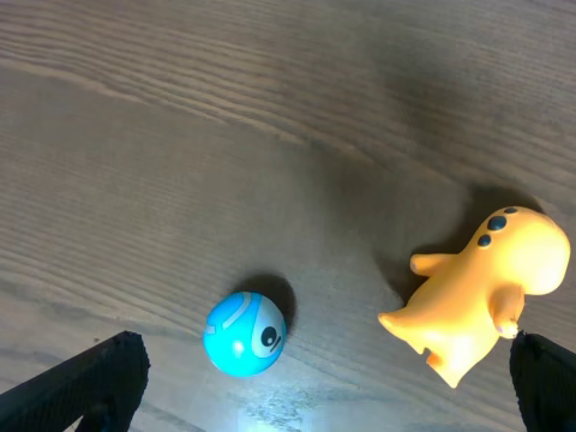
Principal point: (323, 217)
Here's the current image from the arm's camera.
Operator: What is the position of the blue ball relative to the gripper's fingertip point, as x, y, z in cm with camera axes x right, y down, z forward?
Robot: (-5.2, 4.3, 16.6)
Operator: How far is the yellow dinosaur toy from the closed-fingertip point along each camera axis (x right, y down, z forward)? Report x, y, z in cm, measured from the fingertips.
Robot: (9.2, 2.9, 16.2)
